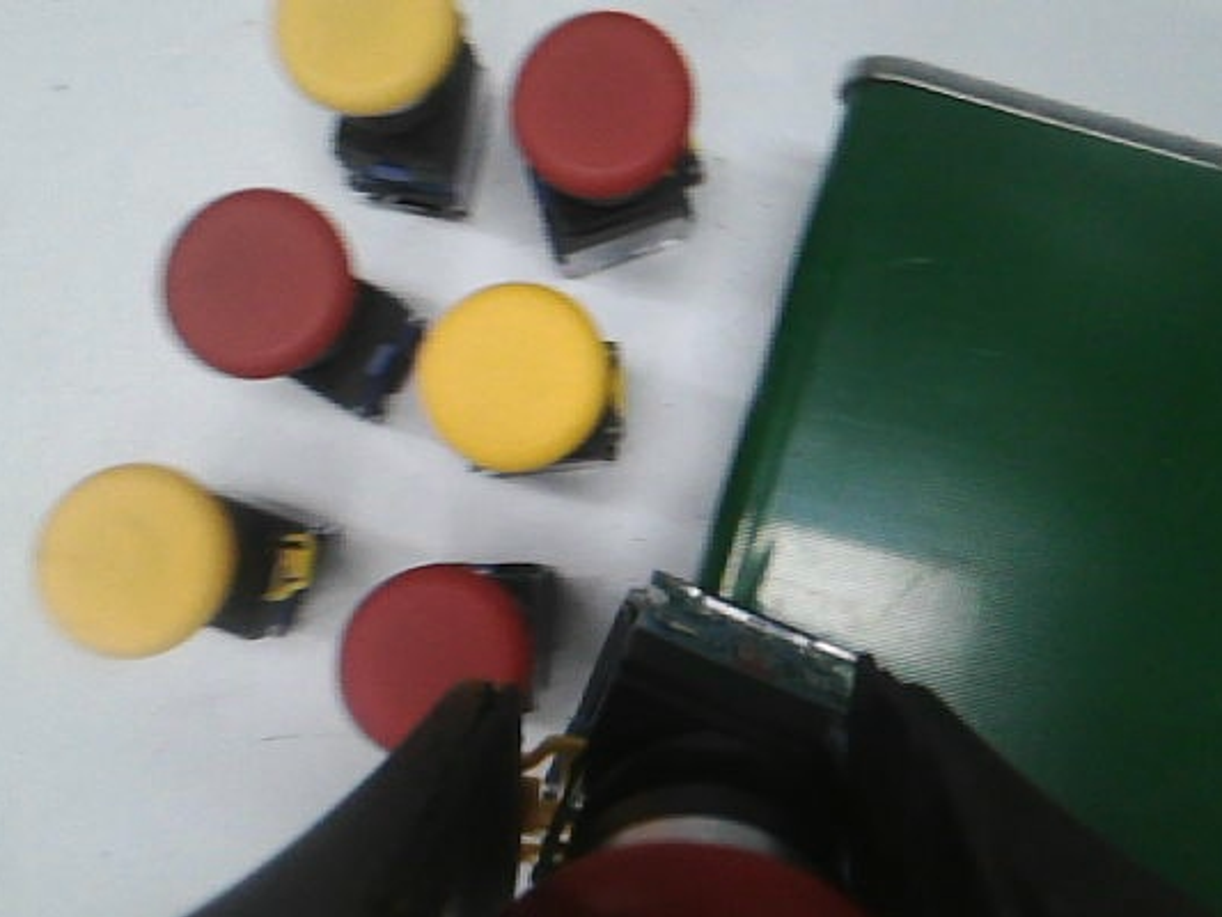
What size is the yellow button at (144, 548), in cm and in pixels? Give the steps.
Physical size ≈ 3.7 cm
Edge pixels: (77, 638), (194, 482)
Size in pixels = √((194 - 77)² + (638 - 482)²) = 195 px
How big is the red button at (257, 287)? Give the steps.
Physical size ≈ 3.7 cm
Edge pixels: (233, 193), (281, 375)
Size in pixels = √((281 - 233)² + (375 - 193)²) = 188 px
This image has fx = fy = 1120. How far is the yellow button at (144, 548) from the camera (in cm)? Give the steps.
Depth = focal length × physical size / size in pixels = 1120 × 3.7 / 195 = 21.3 cm
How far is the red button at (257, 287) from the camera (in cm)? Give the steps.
Depth = focal length × physical size / size in pixels = 1120 × 3.7 / 188 = 22.0 cm
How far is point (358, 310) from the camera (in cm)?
25.8
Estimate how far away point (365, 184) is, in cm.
28.1
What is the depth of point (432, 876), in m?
0.089
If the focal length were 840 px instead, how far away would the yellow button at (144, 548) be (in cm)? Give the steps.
Depth = focal length × physical size / size in pixels = 840 × 3.7 / 195 = 15.9 cm
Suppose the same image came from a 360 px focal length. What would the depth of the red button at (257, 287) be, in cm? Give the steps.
Depth = focal length × physical size / size in pixels = 360 × 3.7 / 188 = 7.1 cm
